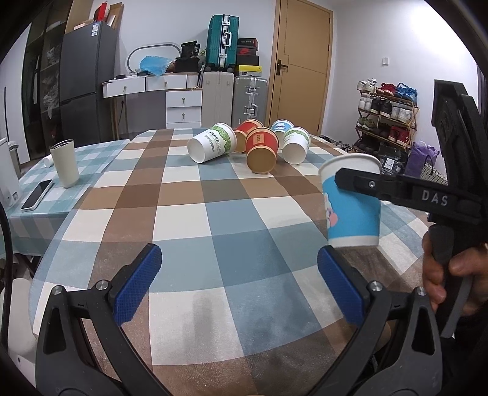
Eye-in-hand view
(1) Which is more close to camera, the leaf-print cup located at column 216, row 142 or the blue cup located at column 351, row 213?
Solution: the blue cup
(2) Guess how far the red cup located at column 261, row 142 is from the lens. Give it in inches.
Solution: 13.4 in
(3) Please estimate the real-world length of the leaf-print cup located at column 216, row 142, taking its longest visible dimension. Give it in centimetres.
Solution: 10.5 cm
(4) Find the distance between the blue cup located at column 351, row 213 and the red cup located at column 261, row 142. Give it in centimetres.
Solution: 23.3 cm
